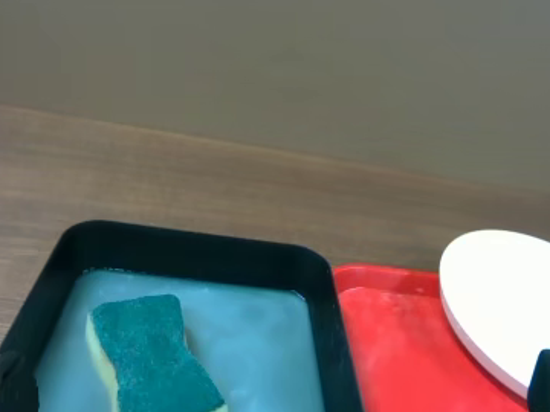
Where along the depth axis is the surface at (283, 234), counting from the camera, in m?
Around 0.461 m.
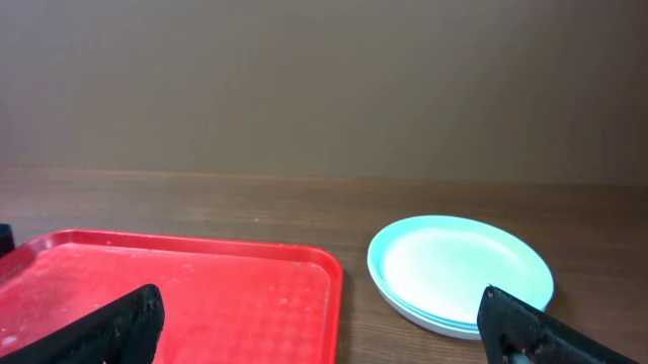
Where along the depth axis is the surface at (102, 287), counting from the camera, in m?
Around 0.359 m.
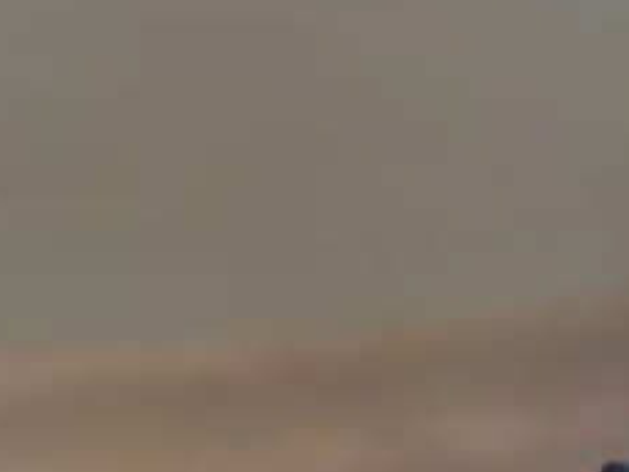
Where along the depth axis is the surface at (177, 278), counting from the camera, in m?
Around 0.635 m.
